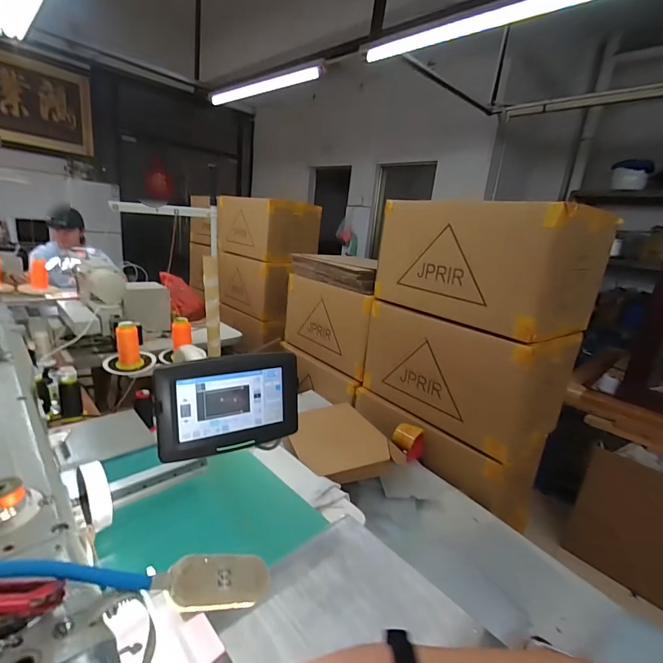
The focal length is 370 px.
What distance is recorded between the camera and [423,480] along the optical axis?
1.058m

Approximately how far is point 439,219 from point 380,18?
119.9 cm

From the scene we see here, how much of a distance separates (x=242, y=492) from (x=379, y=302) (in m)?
0.917

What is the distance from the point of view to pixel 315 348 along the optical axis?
173.5 centimetres

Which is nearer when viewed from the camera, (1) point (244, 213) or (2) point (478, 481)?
(2) point (478, 481)

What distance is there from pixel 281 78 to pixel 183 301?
144.4 centimetres

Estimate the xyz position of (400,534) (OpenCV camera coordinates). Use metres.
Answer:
(0.163, 0.479, 0.869)

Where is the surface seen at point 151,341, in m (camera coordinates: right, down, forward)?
(-0.933, 0.053, 1.908)

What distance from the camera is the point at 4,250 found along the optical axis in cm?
162.5

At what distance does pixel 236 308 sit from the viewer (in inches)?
95.43

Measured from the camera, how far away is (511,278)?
0.974 meters

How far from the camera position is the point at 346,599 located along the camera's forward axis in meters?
0.500

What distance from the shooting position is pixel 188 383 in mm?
504

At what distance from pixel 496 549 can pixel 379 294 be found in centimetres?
86.5

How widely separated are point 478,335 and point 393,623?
0.780 metres

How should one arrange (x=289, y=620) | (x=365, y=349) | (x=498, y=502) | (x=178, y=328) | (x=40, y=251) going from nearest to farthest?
(x=289, y=620) < (x=178, y=328) < (x=498, y=502) < (x=365, y=349) < (x=40, y=251)

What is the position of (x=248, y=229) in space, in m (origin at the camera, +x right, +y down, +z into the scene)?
(-0.507, -0.623, 2.238)

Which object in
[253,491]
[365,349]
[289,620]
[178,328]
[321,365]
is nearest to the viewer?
[289,620]

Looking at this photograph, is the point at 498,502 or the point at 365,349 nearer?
the point at 498,502

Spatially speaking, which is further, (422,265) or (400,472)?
(422,265)

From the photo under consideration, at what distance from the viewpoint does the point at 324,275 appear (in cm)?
162.3

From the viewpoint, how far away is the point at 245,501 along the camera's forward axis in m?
0.654

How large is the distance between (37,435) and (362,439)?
0.805 m
